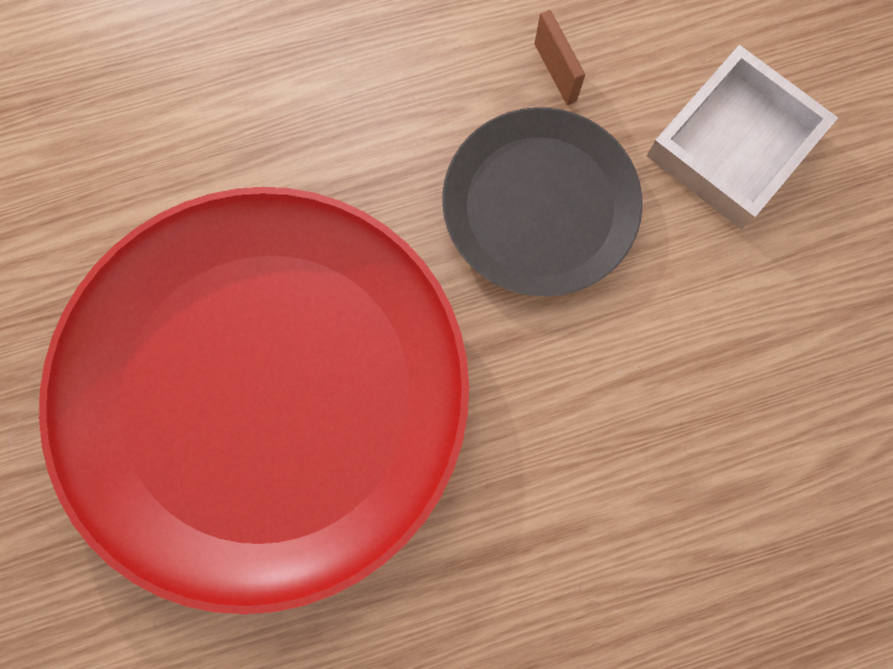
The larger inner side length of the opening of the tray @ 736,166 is 8.1 cm.
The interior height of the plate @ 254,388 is 2.9 cm.
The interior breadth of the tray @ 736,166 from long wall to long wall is 7.0 cm.
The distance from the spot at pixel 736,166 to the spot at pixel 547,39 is 16.0 cm.
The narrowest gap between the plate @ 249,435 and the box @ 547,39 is 16.1 cm.
